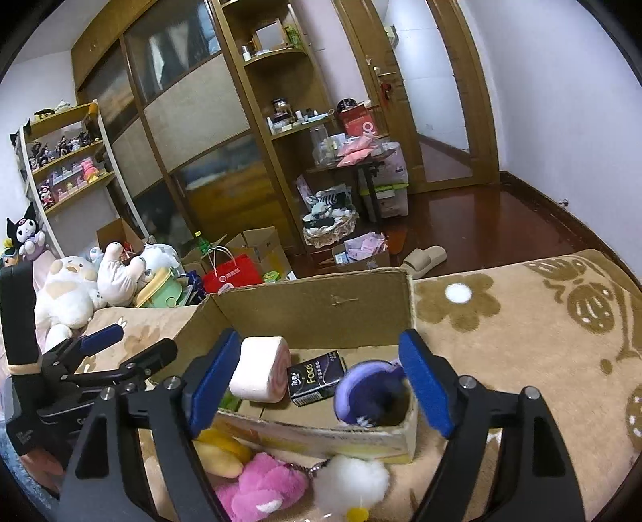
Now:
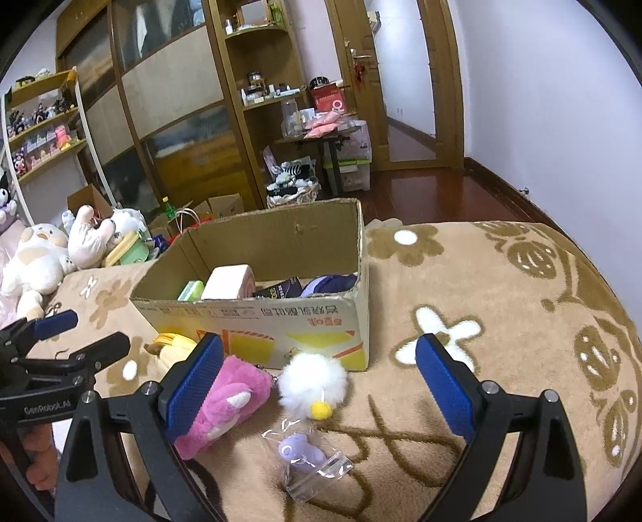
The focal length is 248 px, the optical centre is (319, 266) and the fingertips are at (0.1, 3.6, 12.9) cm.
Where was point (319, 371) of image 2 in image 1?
[358, 480]
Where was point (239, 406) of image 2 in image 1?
[269, 511]
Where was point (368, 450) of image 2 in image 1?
out of view
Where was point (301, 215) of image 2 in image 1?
[339, 286]
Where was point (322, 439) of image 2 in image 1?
out of view
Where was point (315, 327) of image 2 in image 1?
[356, 444]
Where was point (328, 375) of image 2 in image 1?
[368, 483]
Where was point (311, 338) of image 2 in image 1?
[351, 448]
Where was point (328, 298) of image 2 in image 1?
[373, 434]
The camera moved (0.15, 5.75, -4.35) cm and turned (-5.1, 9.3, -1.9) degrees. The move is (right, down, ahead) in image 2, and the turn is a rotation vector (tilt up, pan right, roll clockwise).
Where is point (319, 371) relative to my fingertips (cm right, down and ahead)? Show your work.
In image 1: (358, 480)
Lens distortion: too large to triangulate
Depth by eye ≈ 18.6 cm
Right of the camera ≈ -0.1 cm
Down from the camera ≈ 8.4 cm
From the fingertips = (right, down, depth) - fingertips = (-0.1, 8.4, 18.6) - (0.1, 3.6, 12.9) = (-0.2, 4.8, 5.7) cm
Is that point where the fingertips would close? no
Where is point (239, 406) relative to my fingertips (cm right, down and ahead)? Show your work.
In image 1: (269, 511)
Lens distortion: too large to triangulate
Depth by eye ≈ 15.8 cm
Right of the camera ≈ -6.0 cm
Down from the camera ≈ 10.5 cm
From the fingertips = (right, down, depth) - fingertips = (-6.0, 10.5, 15.8) - (0.1, 3.6, 12.9) = (-6.1, 6.9, 2.9) cm
Is that point where the fingertips would close? no
